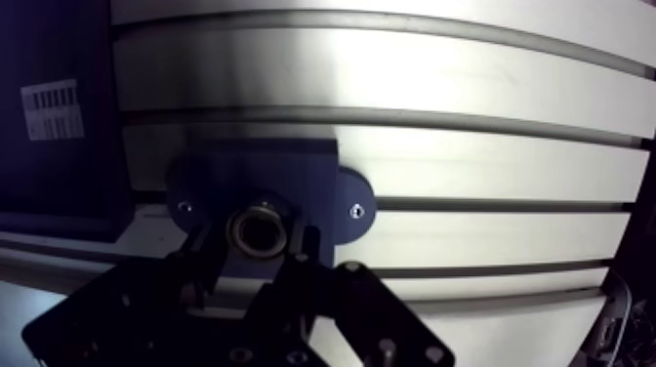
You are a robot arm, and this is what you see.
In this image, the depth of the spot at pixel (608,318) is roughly 24.5 centimetres.
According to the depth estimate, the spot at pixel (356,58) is 17.5 centimetres from the camera.
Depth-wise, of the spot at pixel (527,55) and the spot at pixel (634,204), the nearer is the spot at pixel (527,55).
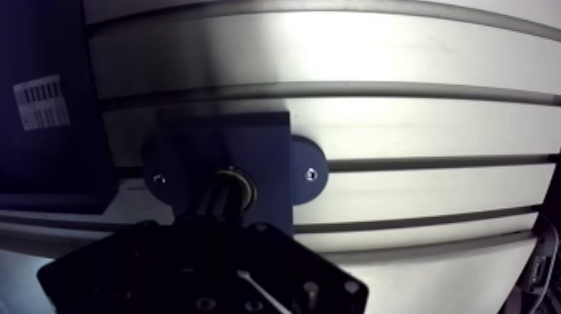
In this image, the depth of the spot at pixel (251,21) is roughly 16.1 centimetres.
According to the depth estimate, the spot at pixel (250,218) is 18.9 centimetres from the camera.
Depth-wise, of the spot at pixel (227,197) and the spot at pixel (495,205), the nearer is the spot at pixel (227,197).
